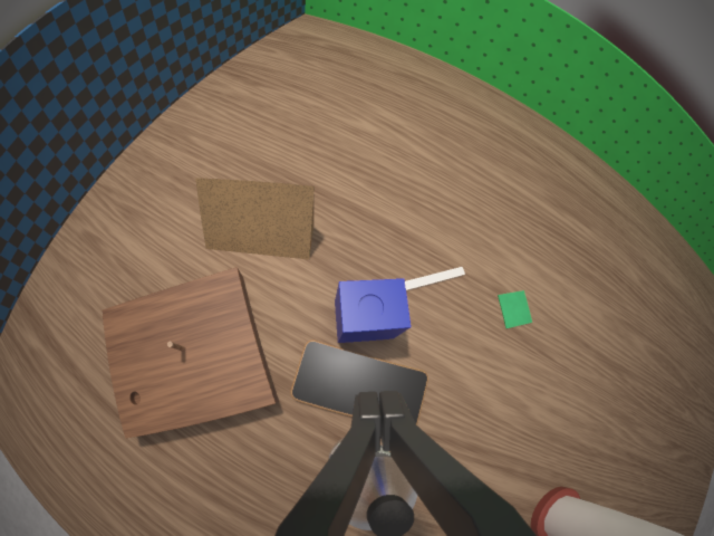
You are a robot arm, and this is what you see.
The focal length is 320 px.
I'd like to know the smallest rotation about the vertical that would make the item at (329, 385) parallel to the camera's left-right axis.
About 15°
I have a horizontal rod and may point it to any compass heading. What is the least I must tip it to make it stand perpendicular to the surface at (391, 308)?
About 90°
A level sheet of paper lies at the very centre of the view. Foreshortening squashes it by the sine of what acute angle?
About 67°
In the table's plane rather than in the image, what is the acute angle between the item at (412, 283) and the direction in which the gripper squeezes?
About 15°
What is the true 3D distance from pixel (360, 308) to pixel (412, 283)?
About 0.12 meters
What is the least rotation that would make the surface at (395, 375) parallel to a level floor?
About 0°
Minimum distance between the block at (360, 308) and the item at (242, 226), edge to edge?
About 0.06 meters
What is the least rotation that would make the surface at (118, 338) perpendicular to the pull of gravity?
About 0°
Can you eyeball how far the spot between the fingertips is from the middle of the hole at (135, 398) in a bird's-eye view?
About 0.24 meters
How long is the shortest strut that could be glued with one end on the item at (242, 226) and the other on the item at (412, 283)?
About 0.11 meters
